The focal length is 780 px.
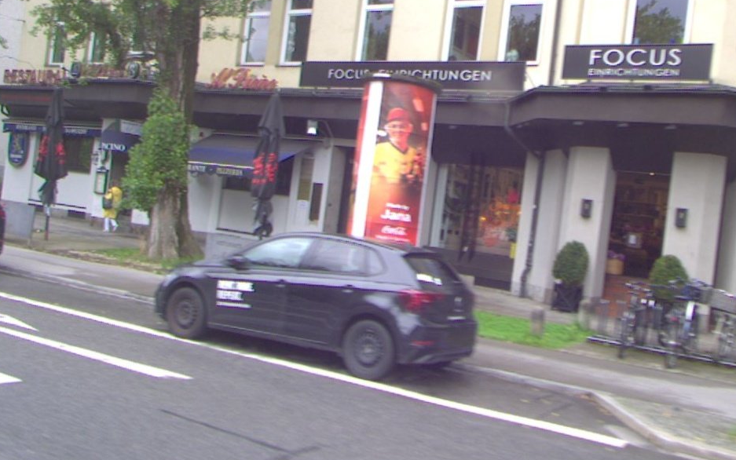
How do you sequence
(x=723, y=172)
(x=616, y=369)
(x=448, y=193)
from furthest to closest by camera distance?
(x=448, y=193) → (x=723, y=172) → (x=616, y=369)

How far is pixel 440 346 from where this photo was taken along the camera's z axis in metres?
8.10

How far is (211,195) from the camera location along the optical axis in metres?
25.8

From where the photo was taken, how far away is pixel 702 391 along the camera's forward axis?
29.5 ft

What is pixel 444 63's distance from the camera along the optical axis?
2090 centimetres

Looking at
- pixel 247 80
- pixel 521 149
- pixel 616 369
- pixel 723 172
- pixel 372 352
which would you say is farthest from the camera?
pixel 247 80

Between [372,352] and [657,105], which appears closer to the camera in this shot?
[372,352]

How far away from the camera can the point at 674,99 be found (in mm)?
14559

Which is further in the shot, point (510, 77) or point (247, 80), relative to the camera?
point (247, 80)

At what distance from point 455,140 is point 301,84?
498cm

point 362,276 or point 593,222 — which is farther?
point 593,222

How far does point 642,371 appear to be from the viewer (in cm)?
993

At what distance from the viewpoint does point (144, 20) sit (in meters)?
17.1

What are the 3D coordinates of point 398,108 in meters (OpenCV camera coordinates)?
(0.58, -2.14, 14.20)

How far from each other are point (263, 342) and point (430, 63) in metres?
12.7

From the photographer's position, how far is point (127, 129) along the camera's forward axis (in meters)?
25.0

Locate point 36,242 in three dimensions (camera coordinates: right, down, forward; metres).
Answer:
(-8.08, 0.30, 19.97)

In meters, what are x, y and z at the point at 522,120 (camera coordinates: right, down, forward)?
(3.49, -2.37, 17.13)

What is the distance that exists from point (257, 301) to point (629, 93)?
9.52 metres

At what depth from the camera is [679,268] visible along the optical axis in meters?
15.1

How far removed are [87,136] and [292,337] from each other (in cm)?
2331

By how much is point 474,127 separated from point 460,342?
11.5 metres

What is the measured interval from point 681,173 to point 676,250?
1552 mm
